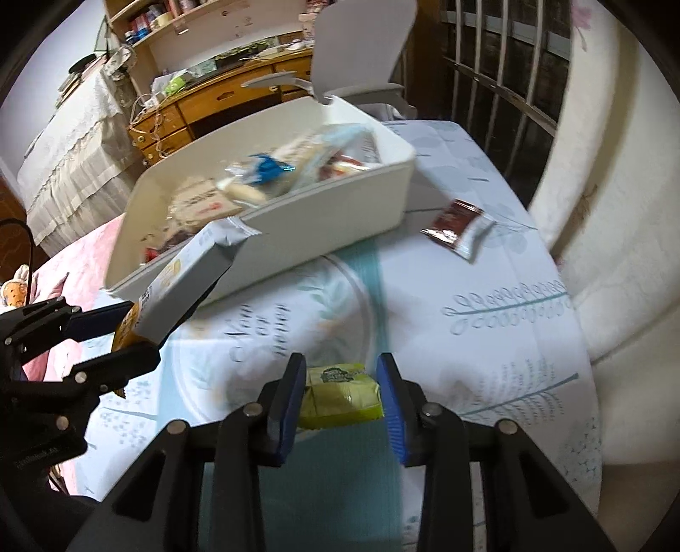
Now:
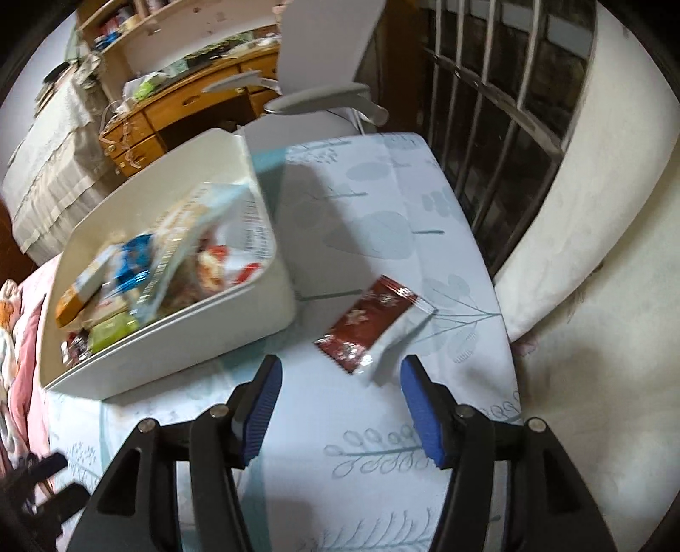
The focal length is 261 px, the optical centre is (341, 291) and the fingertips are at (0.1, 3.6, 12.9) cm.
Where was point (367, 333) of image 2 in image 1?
[458, 226]
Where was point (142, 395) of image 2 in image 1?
[234, 302]
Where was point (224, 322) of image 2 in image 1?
[370, 199]
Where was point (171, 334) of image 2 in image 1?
[322, 202]
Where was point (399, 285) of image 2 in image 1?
[468, 204]
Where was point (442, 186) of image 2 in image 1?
[480, 154]
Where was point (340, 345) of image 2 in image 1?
[442, 233]
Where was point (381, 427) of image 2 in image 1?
[480, 291]
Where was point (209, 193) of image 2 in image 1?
[333, 128]
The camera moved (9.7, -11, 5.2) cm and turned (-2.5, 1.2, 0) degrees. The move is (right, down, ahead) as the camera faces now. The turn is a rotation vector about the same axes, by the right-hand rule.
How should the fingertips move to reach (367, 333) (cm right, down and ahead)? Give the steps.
Same point in image 1: (458, 226)
Lens distortion: too large to triangulate
Depth by eye ≈ 19.0 cm
Right of the camera = (x − centre x) × depth / focal length = (367 − 341) × 19.0 / 261 = 1.9 cm
Down from the camera = (y − centre y) × depth / focal length = (333 − 291) × 19.0 / 261 = 3.1 cm
From the fingertips = (right, down, depth) − fingertips = (1.9, 3.1, 19.0) − (0.1, 3.6, 12.9) = (1.8, -0.5, 6.1) cm
Is that point where the fingertips would close? no
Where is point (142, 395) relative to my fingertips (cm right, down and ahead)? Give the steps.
Same point in image 1: (234, 302)
Lens distortion: too large to triangulate
Depth by eye ≈ 19.6 cm
Right of the camera ≈ -20.8 cm
Down from the camera ≈ 10.9 cm
From the fingertips = (right, down, depth) − fingertips = (-20.8, 10.9, 19.6) − (0.1, 3.6, 12.9) = (-20.9, 7.3, 6.7) cm
Is that point where the fingertips would close? no
